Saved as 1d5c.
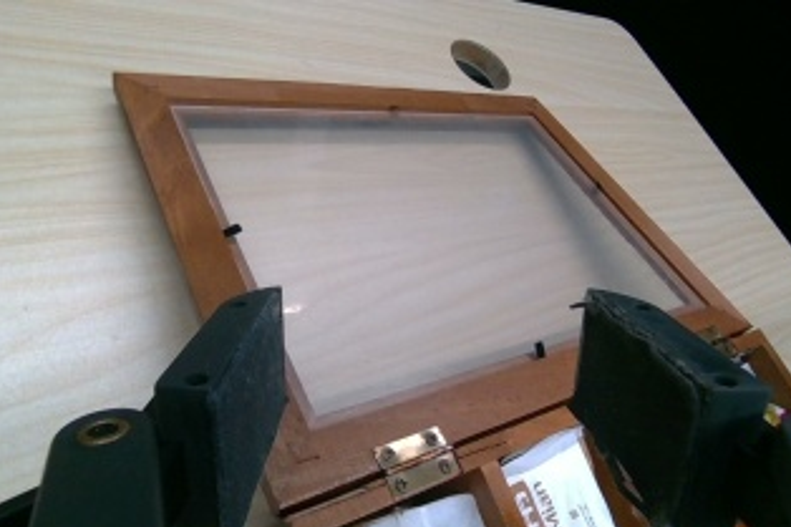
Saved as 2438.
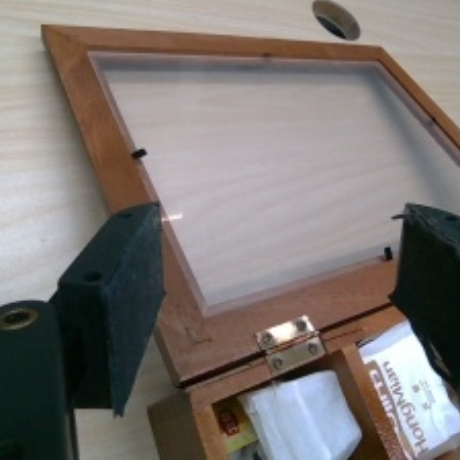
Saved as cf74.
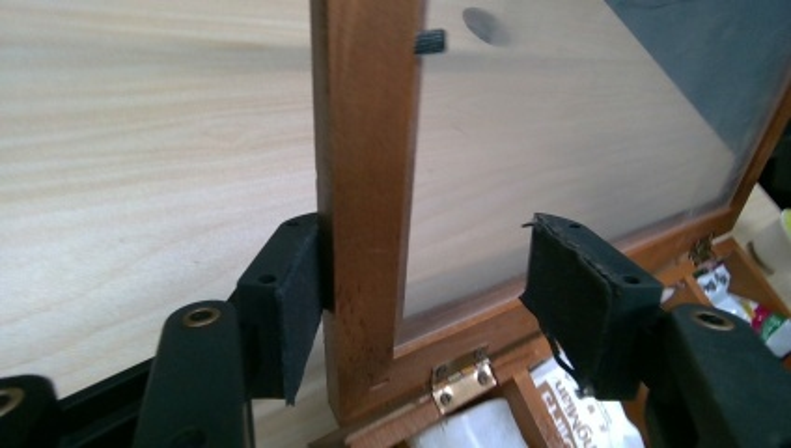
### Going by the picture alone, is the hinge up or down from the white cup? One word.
Down

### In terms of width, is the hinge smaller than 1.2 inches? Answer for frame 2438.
Yes

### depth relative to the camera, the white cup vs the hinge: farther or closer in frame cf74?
Farther

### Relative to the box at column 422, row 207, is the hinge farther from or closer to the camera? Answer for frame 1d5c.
Closer

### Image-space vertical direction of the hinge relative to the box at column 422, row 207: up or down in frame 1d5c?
Down

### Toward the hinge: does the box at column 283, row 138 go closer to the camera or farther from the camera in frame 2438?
Closer

